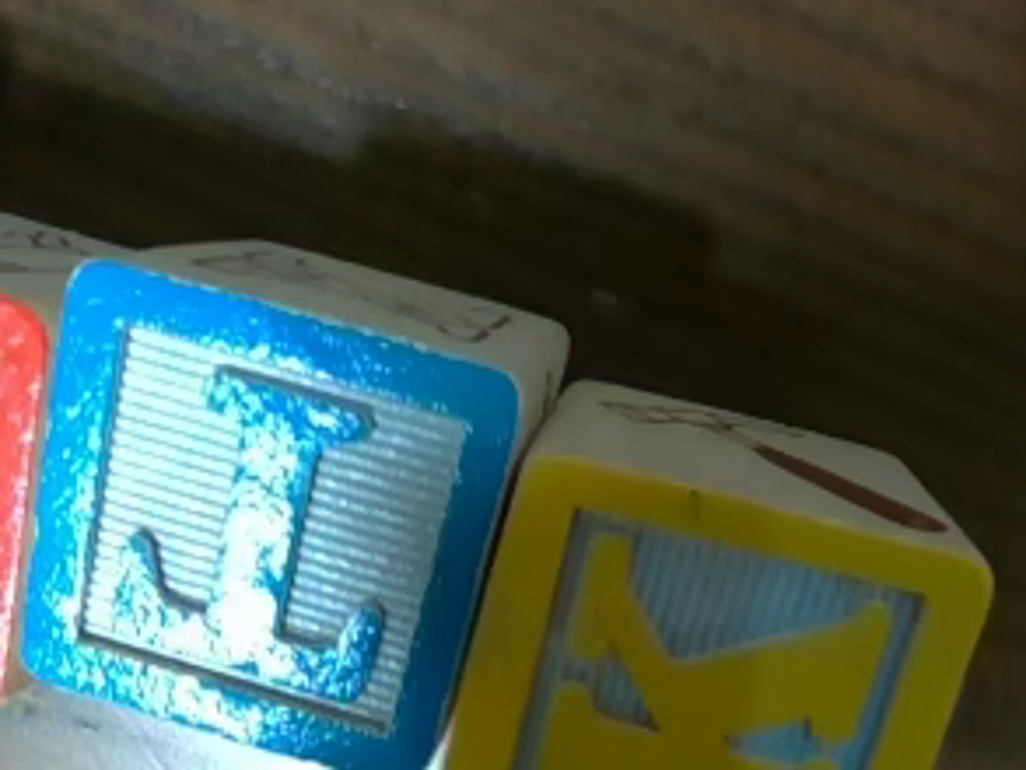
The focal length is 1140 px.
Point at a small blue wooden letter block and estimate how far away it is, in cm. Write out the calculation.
Pixel: (299, 404)
Opposite edges: (52, 434), (483, 555)
Apparent size = √((483 − 52)² + (555 − 434)²) = 448 px
True size ≈ 2.7 cm
Distance from the camera = focal length × true size ÷ apparent size = 1140 × 2.7 ÷ 448 = 6.9 cm
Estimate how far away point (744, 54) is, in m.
0.09
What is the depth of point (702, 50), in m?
0.09
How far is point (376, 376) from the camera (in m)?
0.07
